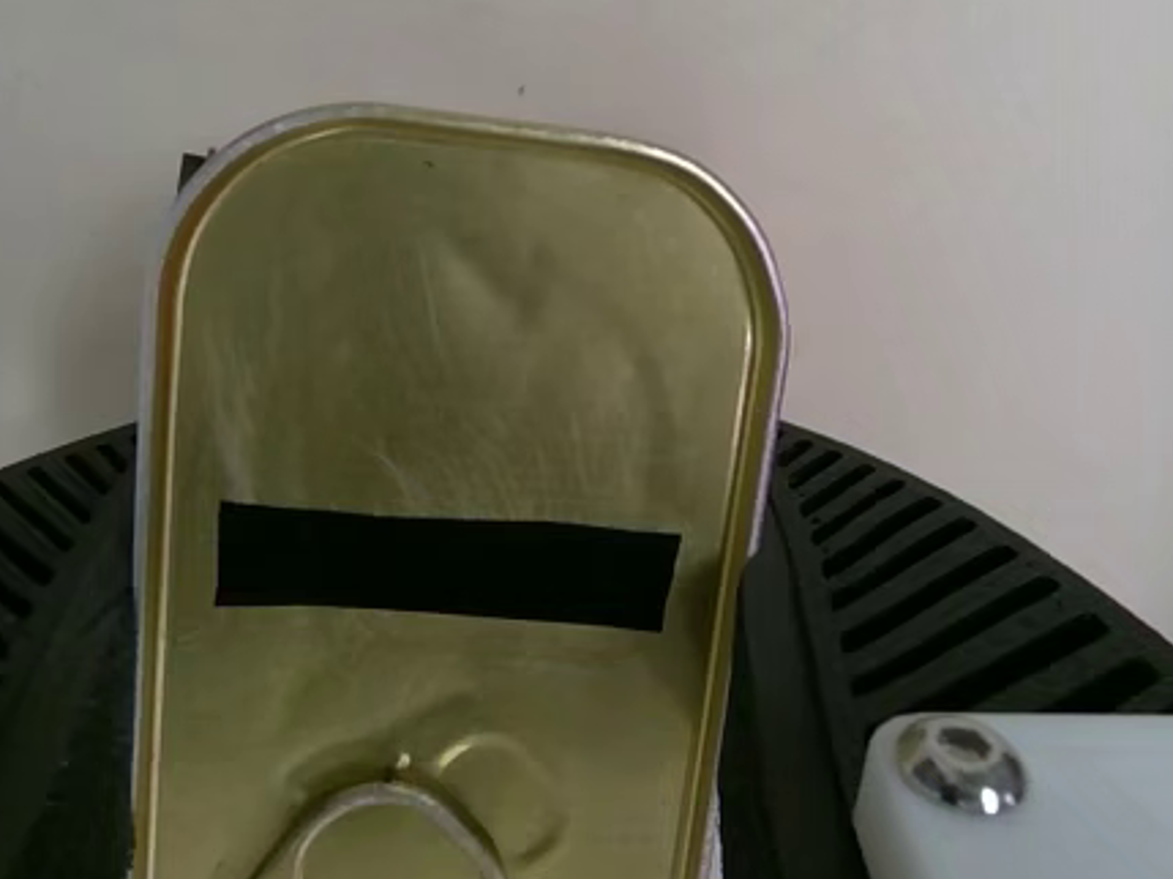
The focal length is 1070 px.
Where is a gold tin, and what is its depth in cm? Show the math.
Position in the image: (426, 817)
Opposite edges: (137, 561), (734, 579)
Span in pixels = sqrt((734 - 137)^2 + (579 - 561)^2) = 597 px
True span: about 5.7 cm
Distance = focal length * true span / span in pixels = 1070 * 5.7 / 597 = 10.2 cm
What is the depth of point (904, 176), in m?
0.140
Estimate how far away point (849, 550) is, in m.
0.101
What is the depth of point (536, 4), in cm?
13.6
